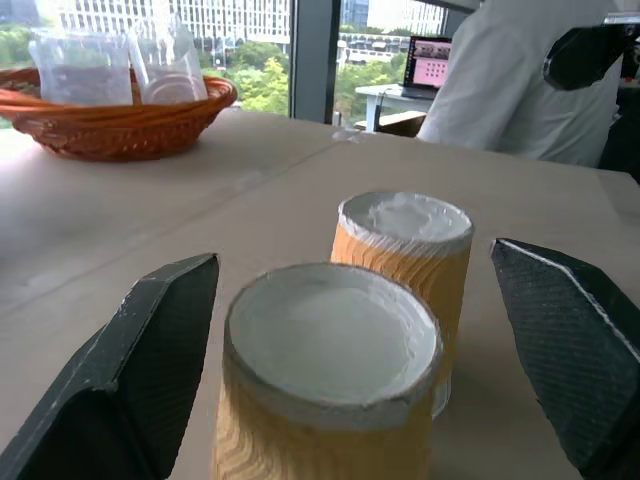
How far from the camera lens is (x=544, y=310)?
0.08 m

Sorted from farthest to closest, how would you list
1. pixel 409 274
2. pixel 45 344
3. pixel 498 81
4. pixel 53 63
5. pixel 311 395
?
pixel 498 81 > pixel 53 63 > pixel 45 344 > pixel 409 274 > pixel 311 395

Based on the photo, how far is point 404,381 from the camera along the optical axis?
0.07 meters

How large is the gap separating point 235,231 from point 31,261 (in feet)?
0.43

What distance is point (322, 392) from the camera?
0.07m

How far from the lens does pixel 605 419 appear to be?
0.06 meters

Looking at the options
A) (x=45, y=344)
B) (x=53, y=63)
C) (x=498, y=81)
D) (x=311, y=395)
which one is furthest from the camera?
(x=498, y=81)

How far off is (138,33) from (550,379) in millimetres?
512

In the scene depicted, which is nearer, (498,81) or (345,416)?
(345,416)

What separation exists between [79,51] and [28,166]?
0.440 feet

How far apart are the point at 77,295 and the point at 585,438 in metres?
0.24

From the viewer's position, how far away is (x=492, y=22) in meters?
0.68

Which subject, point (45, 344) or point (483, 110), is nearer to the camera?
point (45, 344)

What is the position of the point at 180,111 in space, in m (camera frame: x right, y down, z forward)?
(-0.159, -0.149, 0.435)

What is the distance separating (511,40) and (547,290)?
2.520 ft

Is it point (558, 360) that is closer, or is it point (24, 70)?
point (558, 360)

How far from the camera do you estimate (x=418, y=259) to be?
0.14m

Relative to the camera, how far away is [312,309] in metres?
0.09

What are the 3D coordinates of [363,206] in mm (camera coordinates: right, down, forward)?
(16, -15, 157)

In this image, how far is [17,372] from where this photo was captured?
168mm

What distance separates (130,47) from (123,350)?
1.563 ft

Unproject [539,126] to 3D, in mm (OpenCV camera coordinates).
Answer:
(404, -221, 725)

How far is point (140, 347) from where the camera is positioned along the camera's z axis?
6.2 centimetres
